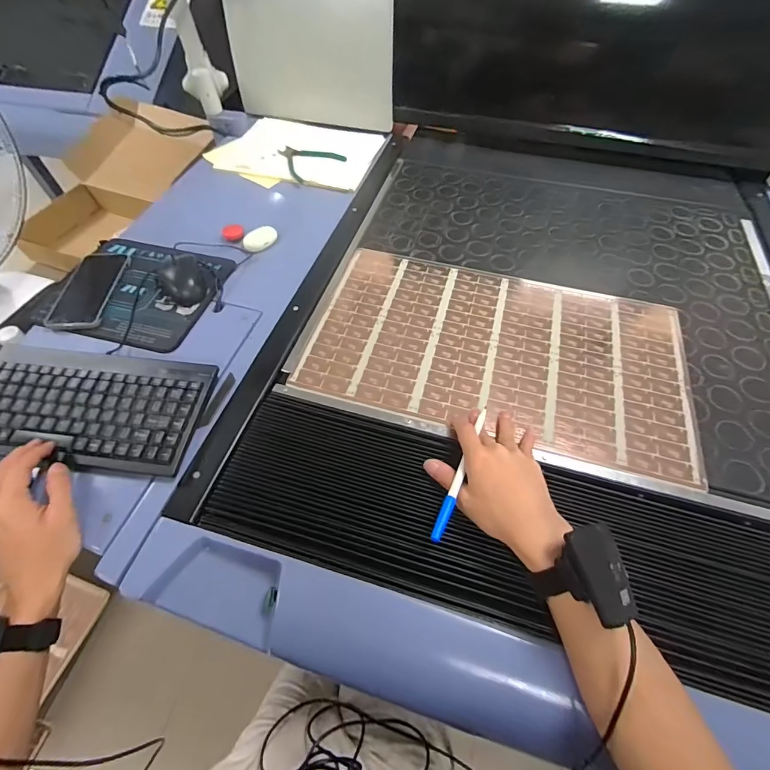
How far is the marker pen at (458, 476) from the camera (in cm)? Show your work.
Opposite edges: (486, 408), (434, 543)
Actual size parallel to the image plane ~ 15.6 cm
Apparent size = sqrt((486 - 434)**2 + (543 - 408)**2) = 145 px
Focal length ~ 390 px
Depth = focal length * actual size / apparent size = 390 * 15.6 / 145 = 42.0 cm
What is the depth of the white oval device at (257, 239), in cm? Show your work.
Opposite edges: (242, 247), (277, 231)
Actual size parallel to the image plane ~ 7.0 cm
Apparent size = sqrt((277 - 242)**2 + (247 - 231)**2) = 38 px
Depth = focal length * actual size / apparent size = 390 * 7.0 / 38 = 71.8 cm
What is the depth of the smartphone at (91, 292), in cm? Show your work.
Opposite edges: (110, 253), (64, 331)
Actual size parallel to the image plane ~ 14.0 cm
Apparent size = sqrt((110 - 64)**2 + (331 - 253)**2) = 91 px
Depth = focal length * actual size / apparent size = 390 * 14.0 / 91 = 60.0 cm
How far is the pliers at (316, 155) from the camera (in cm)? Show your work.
Opposite edges: (281, 155), (345, 156)
Actual size parallel to the image plane ~ 13.5 cm
Apparent size = sqrt((345 - 281)**2 + (156 - 155)**2) = 64 px
Depth = focal length * actual size / apparent size = 390 * 13.5 / 64 = 82.3 cm
